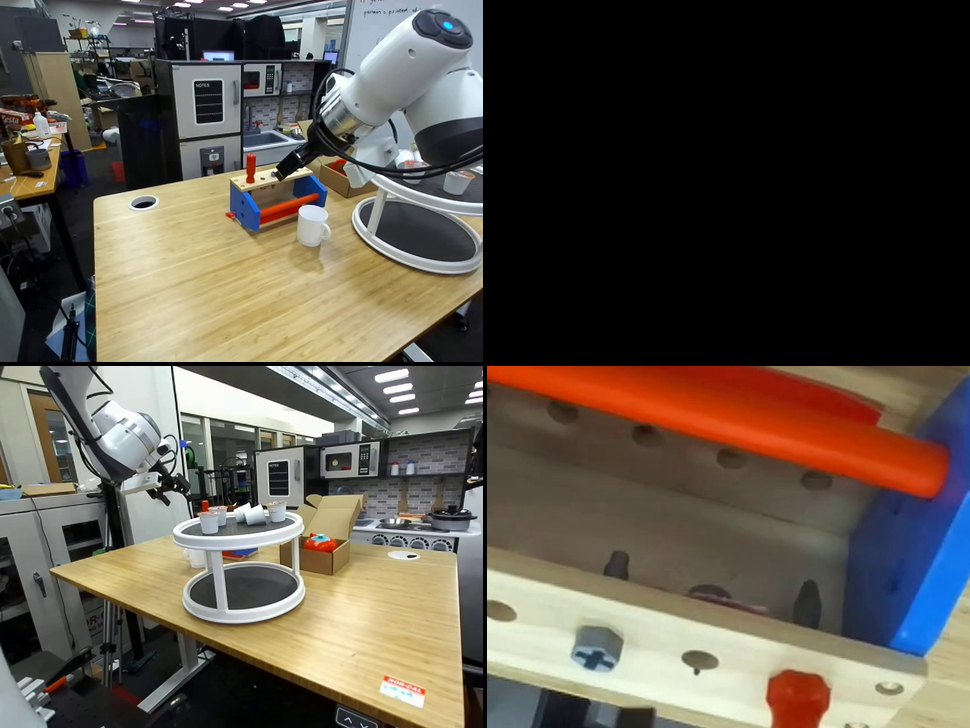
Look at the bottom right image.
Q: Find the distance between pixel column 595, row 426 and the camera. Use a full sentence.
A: The distance between the camera and pixel column 595, row 426 comes out to 40.9 centimeters.
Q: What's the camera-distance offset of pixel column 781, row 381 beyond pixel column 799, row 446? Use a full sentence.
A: The range offset of pixel column 781, row 381 beyond pixel column 799, row 446 is 6.4 centimeters.
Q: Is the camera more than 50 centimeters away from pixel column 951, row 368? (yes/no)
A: no
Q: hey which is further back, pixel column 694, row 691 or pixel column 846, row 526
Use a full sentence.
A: Ranking pixel column 694, row 691 and pixel column 846, row 526 by depth, the farther comes out as pixel column 846, row 526.
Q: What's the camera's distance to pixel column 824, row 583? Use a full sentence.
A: Measured from the camera, pixel column 824, row 583 is 39.7 centimeters away.
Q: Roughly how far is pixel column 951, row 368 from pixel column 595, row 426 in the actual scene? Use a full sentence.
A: The vector from pixel column 951, row 368 to pixel column 595, row 426 has a length of 16.6 centimeters.
